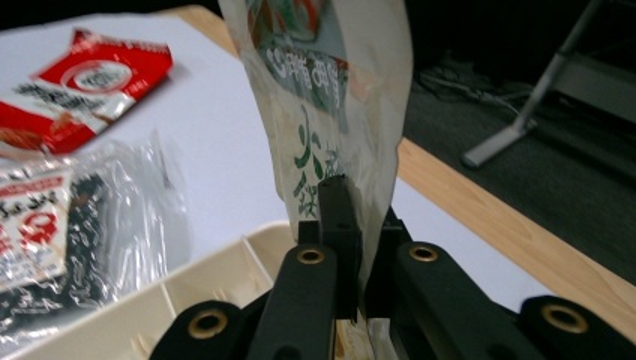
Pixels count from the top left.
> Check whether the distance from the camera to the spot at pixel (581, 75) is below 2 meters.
yes
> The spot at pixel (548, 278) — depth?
~26.5 centimeters
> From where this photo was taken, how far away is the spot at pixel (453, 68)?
~193.5 centimeters
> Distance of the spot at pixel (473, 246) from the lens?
~26.8 centimeters
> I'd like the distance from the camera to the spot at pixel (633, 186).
~132.4 centimeters
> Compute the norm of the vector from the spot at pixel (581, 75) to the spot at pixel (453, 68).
~76.1 centimeters
